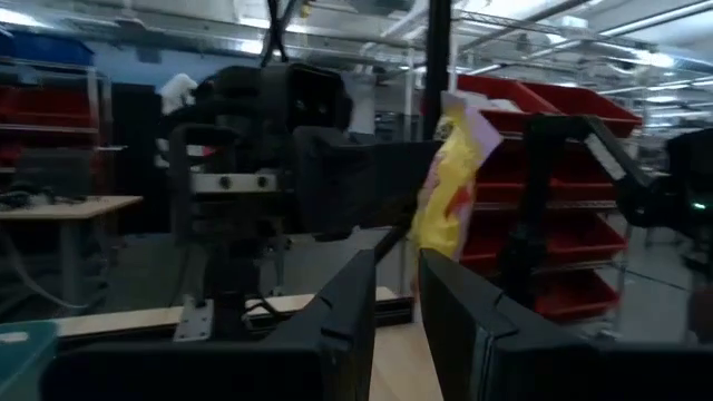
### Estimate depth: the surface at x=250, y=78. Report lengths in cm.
About 27.2 centimetres

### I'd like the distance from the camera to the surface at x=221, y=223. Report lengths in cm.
About 18.2 centimetres

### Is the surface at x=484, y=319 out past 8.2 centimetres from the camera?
No

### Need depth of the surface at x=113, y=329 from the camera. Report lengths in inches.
About 23.5 inches

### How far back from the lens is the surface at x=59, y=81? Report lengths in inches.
About 110.6 inches

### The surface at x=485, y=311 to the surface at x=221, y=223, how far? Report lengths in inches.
About 5.8 inches

